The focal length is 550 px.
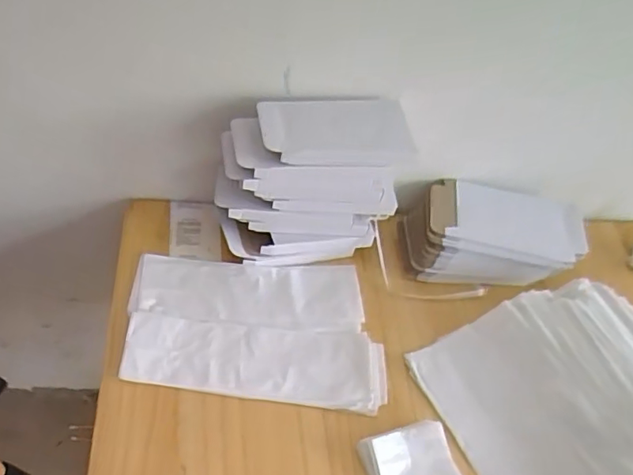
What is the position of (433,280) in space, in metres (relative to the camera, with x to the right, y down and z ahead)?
(0.133, 0.051, 0.659)

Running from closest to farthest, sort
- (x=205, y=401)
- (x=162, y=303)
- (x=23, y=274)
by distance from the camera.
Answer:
1. (x=205, y=401)
2. (x=162, y=303)
3. (x=23, y=274)

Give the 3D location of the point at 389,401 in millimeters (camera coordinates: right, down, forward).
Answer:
(72, 164, 550)

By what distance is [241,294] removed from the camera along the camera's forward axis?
0.60 metres

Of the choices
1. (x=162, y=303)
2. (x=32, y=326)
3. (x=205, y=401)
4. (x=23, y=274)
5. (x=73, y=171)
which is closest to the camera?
(x=205, y=401)

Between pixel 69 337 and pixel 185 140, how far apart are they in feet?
1.39

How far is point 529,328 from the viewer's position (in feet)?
1.92

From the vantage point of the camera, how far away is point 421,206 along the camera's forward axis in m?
0.69

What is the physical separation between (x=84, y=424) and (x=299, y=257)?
59.2 cm

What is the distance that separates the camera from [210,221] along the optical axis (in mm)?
673

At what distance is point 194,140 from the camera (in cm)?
64.7

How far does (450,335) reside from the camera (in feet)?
1.98

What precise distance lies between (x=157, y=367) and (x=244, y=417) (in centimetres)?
9.9

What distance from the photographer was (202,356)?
538mm

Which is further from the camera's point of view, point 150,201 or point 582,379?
point 150,201

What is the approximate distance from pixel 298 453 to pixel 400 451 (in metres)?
0.09

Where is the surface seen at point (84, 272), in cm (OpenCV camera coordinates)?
(-32.6, 4.8, 74.2)

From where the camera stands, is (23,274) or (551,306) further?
(23,274)

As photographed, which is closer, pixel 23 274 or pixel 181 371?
pixel 181 371

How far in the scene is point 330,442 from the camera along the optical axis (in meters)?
0.51

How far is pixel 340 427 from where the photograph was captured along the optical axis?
519mm

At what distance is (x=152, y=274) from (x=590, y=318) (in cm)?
45.5

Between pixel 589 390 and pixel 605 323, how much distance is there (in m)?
0.08
